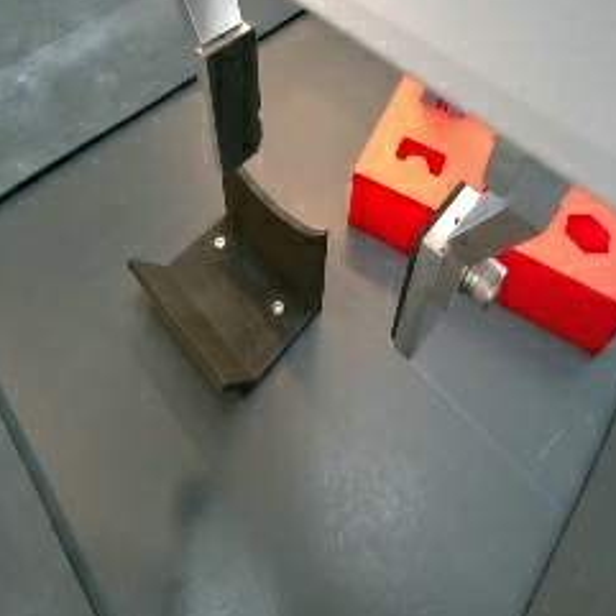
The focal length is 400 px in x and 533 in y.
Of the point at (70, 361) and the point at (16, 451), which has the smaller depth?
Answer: The point at (16, 451).
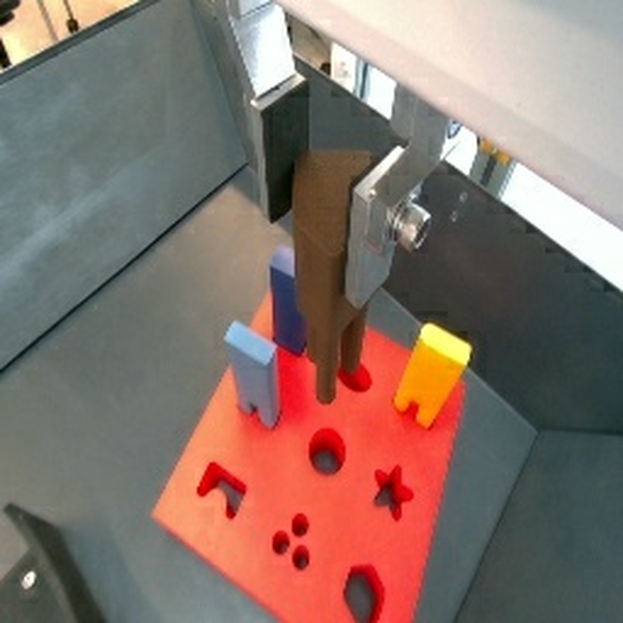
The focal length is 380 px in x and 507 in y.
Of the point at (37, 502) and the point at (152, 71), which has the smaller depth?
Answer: The point at (37, 502).
